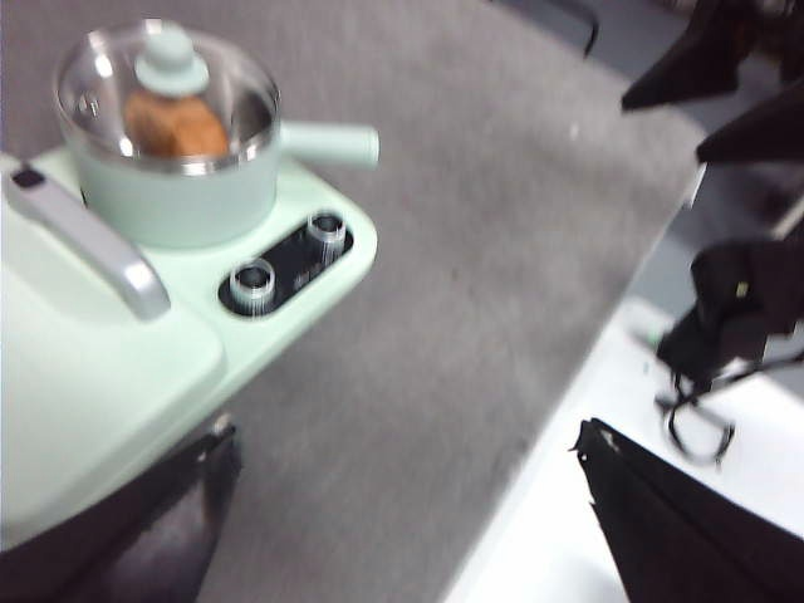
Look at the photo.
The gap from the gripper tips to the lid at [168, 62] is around 37.0 centimeters.
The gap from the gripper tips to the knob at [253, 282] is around 33.6 centimeters.
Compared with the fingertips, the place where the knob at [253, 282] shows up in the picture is higher.
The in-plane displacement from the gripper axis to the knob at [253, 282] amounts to 12.1 centimeters to the left and 6.6 centimeters down.
